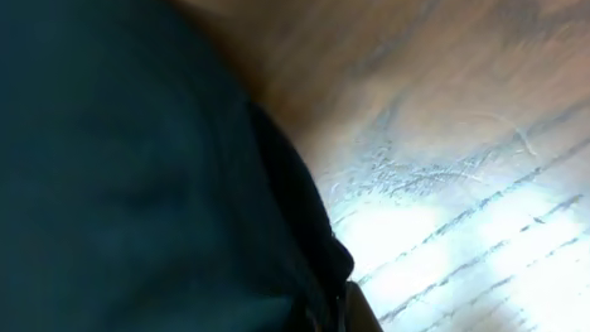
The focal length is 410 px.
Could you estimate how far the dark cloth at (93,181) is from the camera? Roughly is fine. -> Approximately 187 millimeters
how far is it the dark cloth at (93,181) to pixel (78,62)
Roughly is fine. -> Approximately 51 millimeters
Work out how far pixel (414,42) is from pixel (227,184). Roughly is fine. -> Approximately 93 millimeters
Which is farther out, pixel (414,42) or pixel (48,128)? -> Pixel (48,128)
